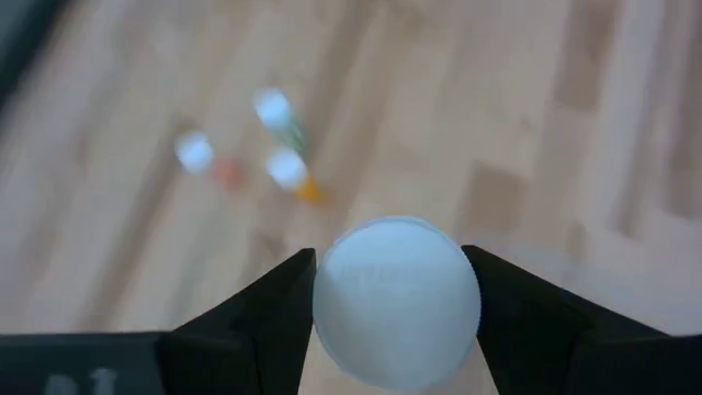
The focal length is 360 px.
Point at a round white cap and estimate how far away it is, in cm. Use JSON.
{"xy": [396, 296], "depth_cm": 9.0}
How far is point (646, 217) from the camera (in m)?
0.284
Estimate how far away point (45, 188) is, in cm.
36.2
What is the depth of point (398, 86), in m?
0.339
